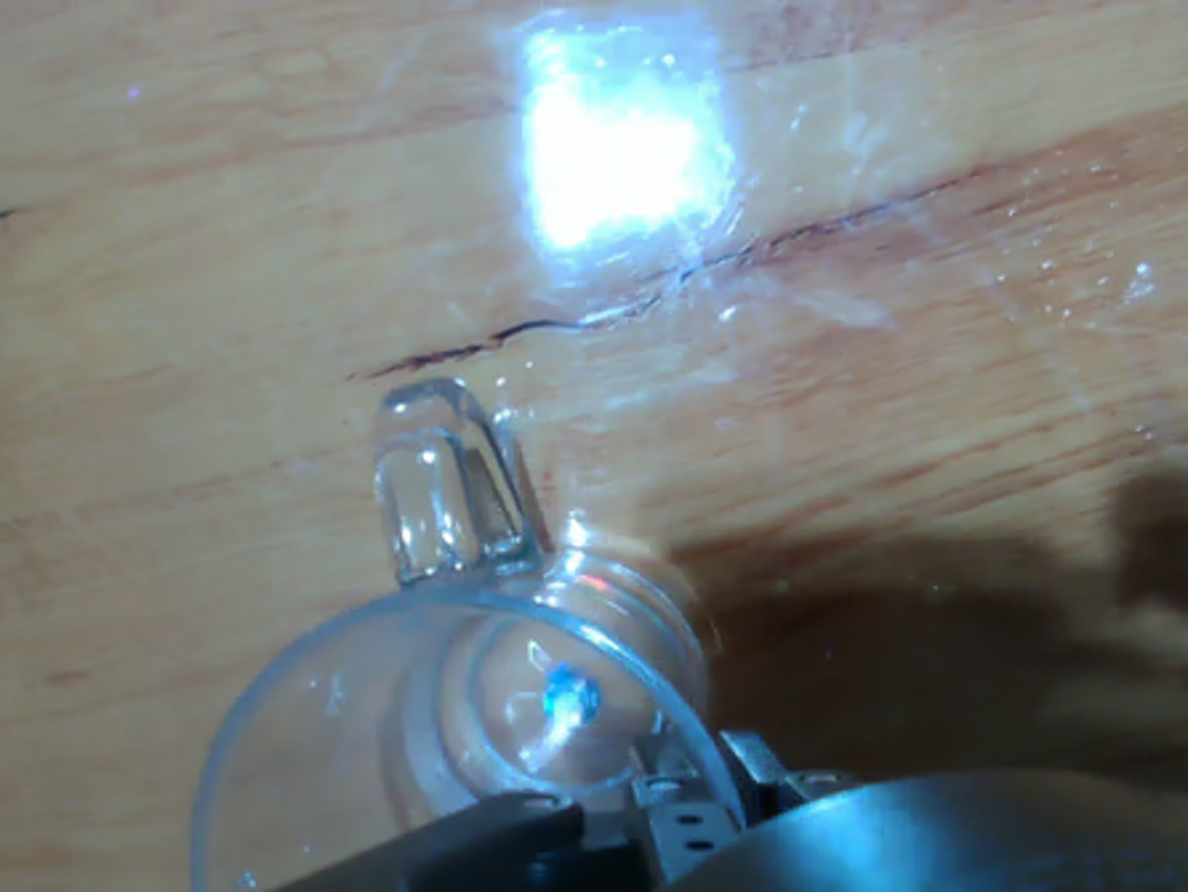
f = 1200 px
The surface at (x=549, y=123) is 0 centimeters above the table.
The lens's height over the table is 31 centimeters.
